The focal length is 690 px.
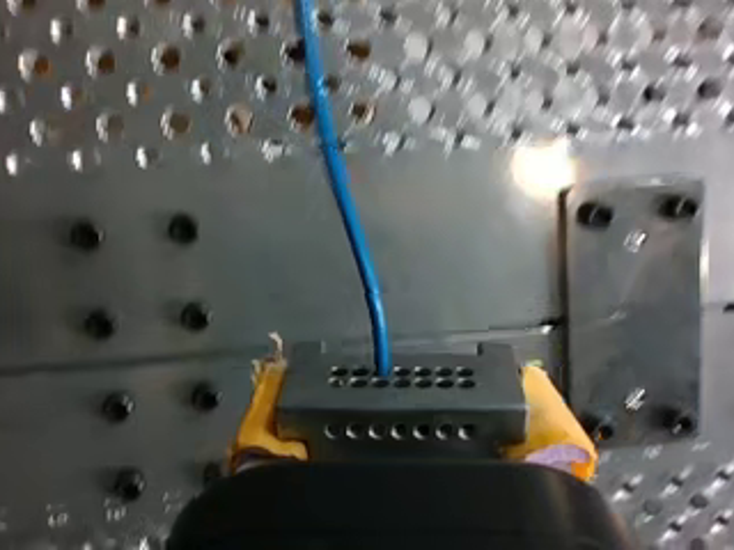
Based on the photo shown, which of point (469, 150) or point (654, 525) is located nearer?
point (469, 150)

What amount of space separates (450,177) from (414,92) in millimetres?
31

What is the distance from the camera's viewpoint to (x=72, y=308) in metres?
0.233

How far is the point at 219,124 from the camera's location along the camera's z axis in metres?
0.226

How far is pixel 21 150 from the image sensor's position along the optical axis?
0.223 meters

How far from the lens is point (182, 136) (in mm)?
226

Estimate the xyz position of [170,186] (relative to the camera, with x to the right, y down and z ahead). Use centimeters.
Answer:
(-6.4, -2.9, 22.9)

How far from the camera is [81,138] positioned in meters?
0.224

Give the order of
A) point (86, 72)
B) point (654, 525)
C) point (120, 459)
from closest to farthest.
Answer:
1. point (86, 72)
2. point (120, 459)
3. point (654, 525)

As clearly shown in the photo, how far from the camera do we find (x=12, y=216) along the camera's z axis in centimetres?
22.6

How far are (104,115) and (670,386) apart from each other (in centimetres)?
21.7

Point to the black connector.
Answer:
(402, 395)

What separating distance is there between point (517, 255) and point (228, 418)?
0.117 metres

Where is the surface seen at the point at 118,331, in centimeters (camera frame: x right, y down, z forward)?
(-8.4, 1.9, 23.5)

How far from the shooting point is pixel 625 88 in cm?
23.6

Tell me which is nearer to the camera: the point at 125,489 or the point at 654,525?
the point at 125,489

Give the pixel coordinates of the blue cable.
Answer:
(347, 195)

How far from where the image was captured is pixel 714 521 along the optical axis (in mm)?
270

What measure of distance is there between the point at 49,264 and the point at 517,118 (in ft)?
0.532
